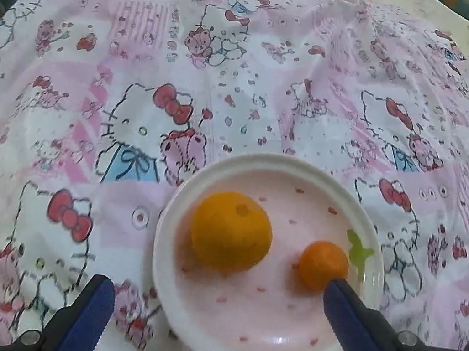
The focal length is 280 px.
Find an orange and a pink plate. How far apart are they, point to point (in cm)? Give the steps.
Orange: at (230, 228), depth ≈ 19.2 cm
Pink plate: at (253, 323), depth ≈ 21.0 cm
Gap in the image plane ≈ 8.1 cm
Depth gap = 21.0 − 19.2 = 1.8 cm
Total distance = √(gap in the image plane² + depth gap²) = √(8.1² + 1.8²) = 8.3 cm
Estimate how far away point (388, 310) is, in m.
0.21
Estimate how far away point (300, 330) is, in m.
0.21
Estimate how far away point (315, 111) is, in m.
0.31
